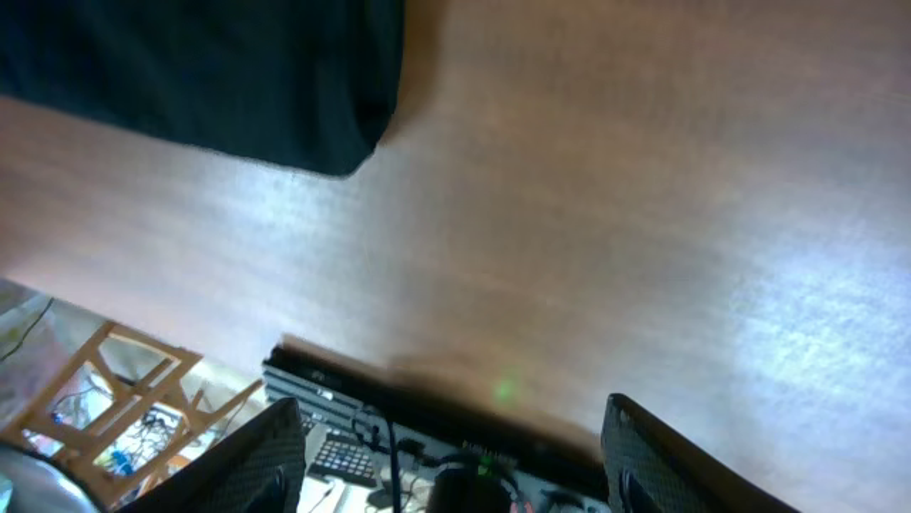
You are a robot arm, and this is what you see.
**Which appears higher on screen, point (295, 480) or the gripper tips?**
The gripper tips are higher in the photo.

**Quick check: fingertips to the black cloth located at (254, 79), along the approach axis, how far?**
153 millimeters from the fingertips.

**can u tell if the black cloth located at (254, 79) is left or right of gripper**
Should be left.

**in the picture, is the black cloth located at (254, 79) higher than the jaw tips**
Yes.

